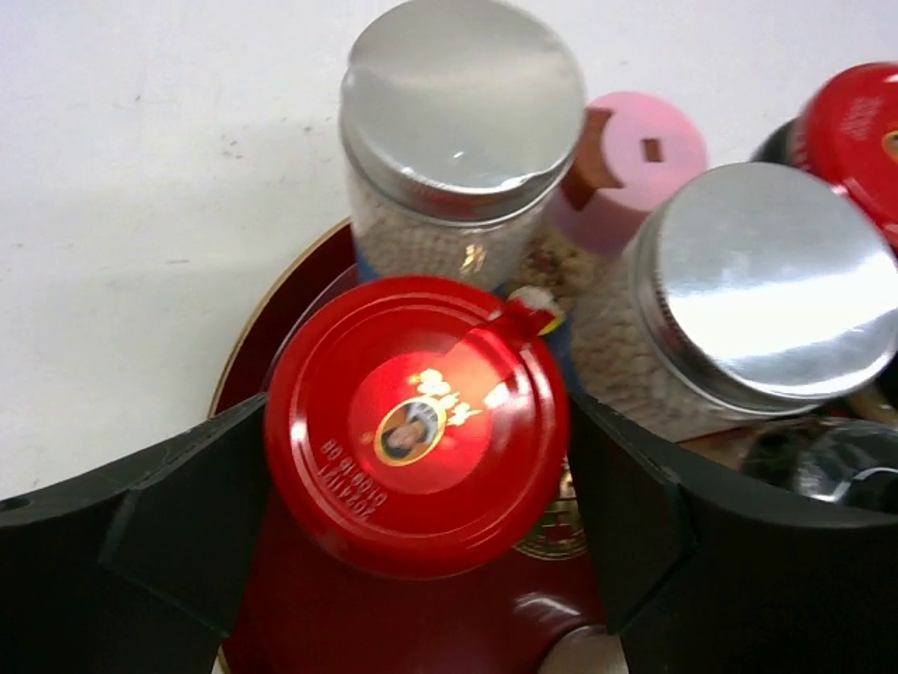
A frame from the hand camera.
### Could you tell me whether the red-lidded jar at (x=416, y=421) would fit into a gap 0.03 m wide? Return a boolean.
False

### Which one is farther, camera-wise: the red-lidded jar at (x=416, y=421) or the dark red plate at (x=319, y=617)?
The dark red plate.

